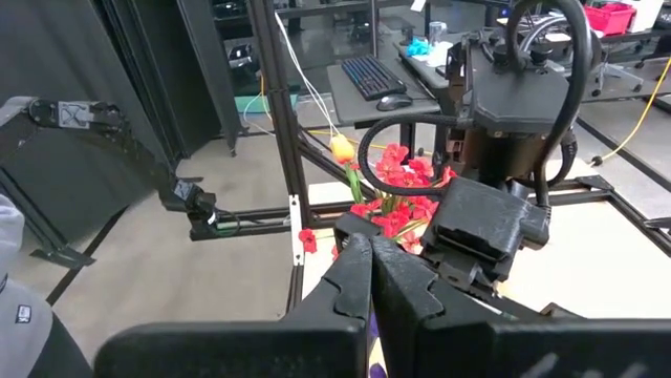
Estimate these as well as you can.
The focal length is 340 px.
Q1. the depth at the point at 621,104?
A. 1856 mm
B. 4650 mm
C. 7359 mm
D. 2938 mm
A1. D

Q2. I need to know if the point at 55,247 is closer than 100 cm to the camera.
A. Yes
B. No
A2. B

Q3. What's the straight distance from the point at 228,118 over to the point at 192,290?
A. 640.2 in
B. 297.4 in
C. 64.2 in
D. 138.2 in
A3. C

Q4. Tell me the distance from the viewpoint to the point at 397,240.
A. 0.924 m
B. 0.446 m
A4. B

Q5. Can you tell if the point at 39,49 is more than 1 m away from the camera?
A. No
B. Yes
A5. B

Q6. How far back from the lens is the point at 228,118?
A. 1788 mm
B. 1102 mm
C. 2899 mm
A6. C

